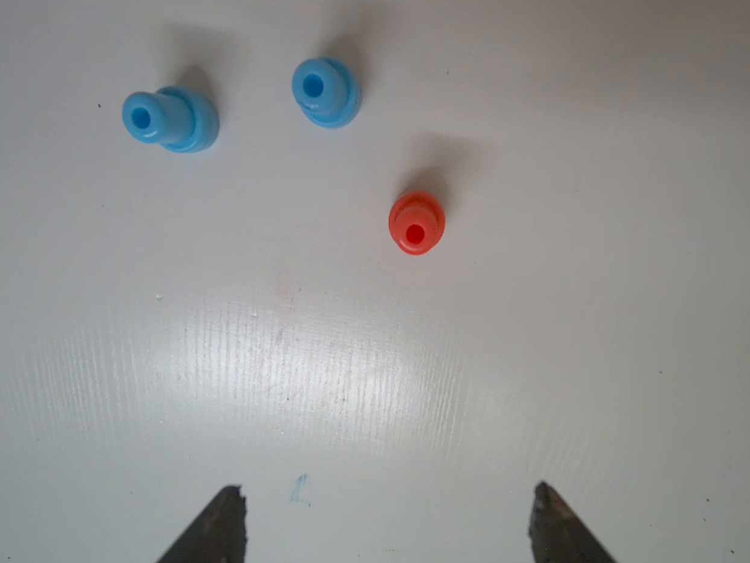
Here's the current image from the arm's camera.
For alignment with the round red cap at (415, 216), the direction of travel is right.
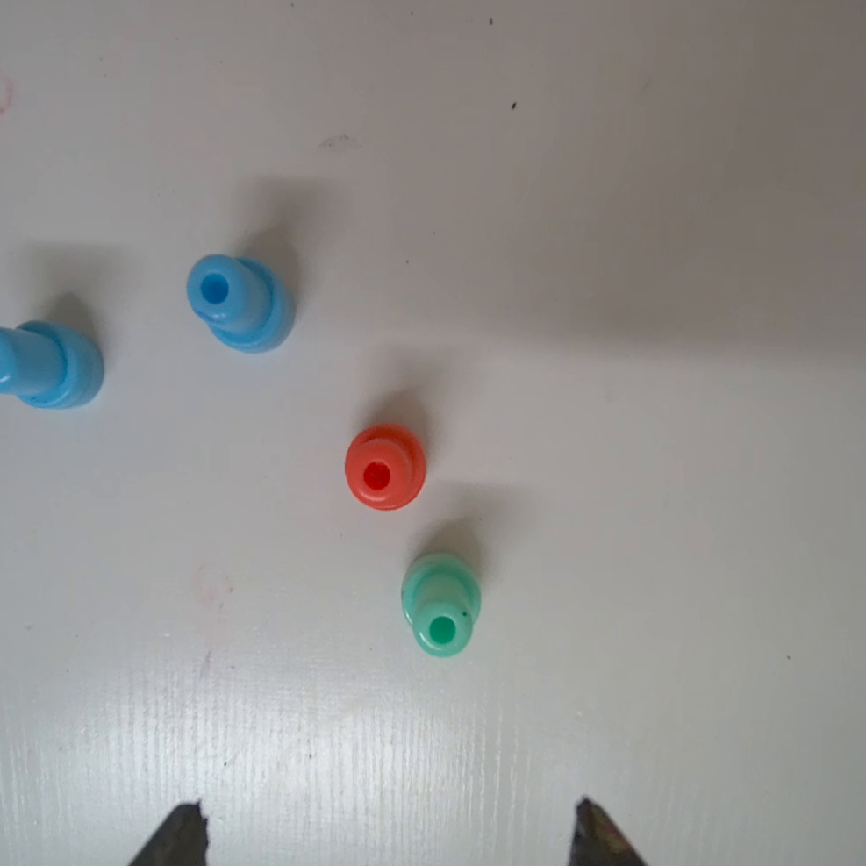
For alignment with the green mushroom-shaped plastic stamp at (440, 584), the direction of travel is right.
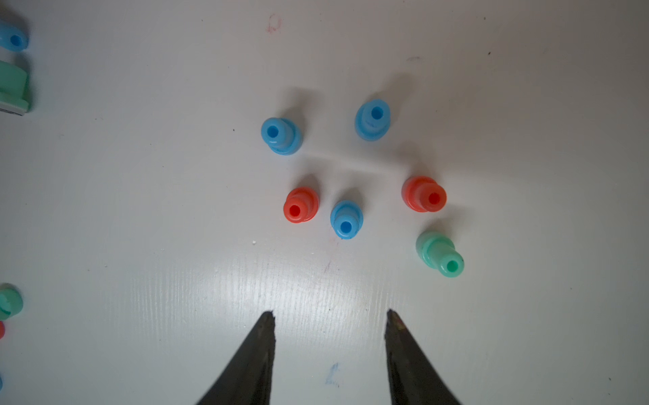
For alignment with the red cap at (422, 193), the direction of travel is right.
